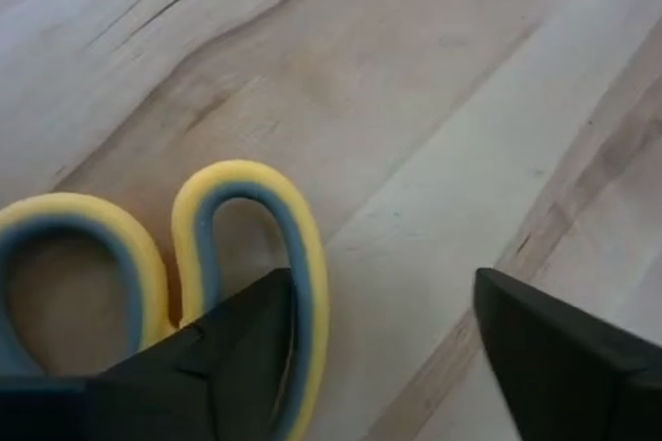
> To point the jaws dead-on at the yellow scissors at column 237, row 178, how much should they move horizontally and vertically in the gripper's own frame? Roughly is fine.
left 3 centimeters and up 3 centimeters
